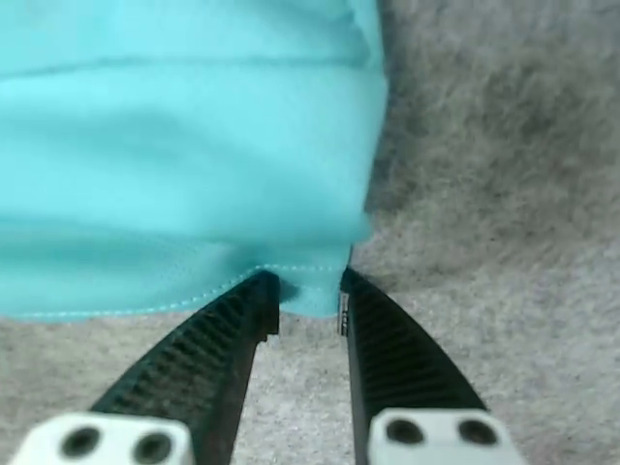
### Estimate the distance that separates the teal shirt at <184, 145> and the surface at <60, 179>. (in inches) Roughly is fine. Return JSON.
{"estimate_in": 1}

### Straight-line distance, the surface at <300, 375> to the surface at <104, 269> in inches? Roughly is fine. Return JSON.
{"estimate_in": 3}

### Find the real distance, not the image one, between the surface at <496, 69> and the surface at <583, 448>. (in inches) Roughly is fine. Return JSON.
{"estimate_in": 6}

